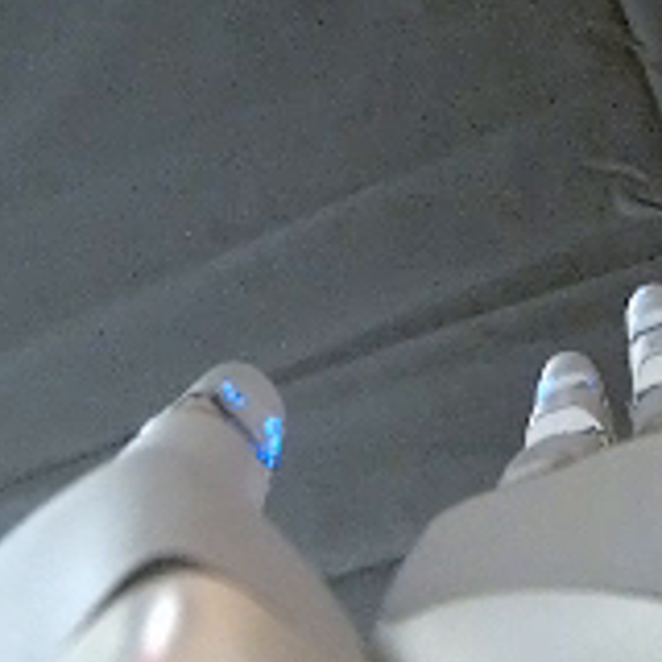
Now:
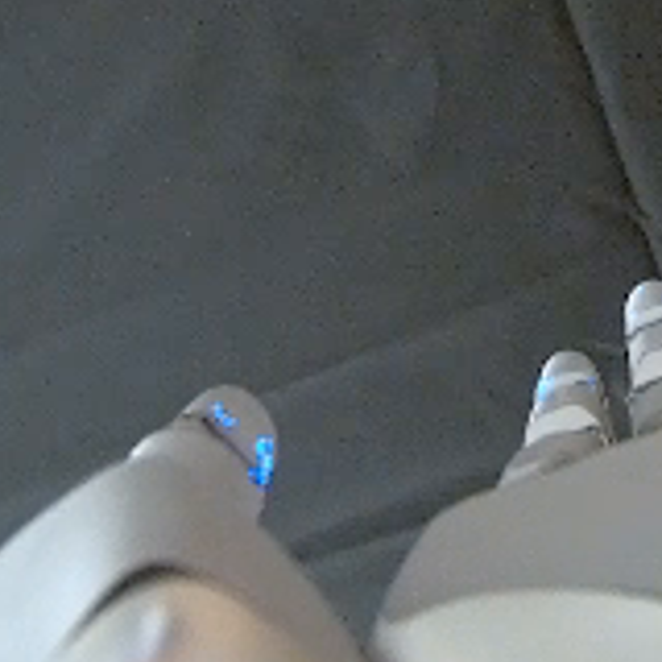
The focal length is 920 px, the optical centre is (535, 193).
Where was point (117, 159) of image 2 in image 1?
[135, 12]
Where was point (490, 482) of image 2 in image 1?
[502, 288]
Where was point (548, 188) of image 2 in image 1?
[548, 21]
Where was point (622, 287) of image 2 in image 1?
[619, 110]
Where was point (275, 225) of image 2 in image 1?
[291, 68]
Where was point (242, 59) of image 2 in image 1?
out of view
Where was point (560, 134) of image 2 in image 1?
out of view
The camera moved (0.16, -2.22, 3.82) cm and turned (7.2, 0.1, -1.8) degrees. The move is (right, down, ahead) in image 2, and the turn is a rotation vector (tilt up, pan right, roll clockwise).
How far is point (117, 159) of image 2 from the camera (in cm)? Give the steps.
Match in image 1: (135, 12)
Lens distortion: small, but non-square pixels can throw off triangulation
Estimated depth ≈ 62.1 cm
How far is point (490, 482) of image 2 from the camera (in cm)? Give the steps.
Match in image 1: (502, 288)
Lens distortion: small, but non-square pixels can throw off triangulation
Estimated depth ≈ 46.7 cm
